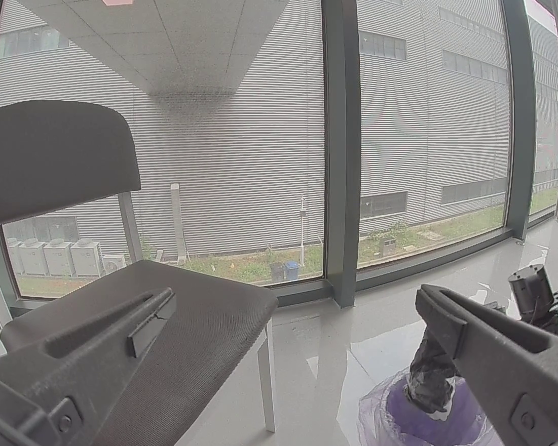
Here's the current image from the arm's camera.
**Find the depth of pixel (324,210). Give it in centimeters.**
That's 108.5 centimeters.

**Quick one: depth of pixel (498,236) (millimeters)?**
1395 millimeters, roughly.

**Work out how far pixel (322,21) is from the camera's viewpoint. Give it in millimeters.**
826 millimeters from the camera.

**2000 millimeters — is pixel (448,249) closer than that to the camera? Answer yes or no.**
yes

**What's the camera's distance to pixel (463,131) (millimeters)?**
Depth: 1146 millimeters.

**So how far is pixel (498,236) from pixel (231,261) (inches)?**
Around 64.3 inches, point to point.

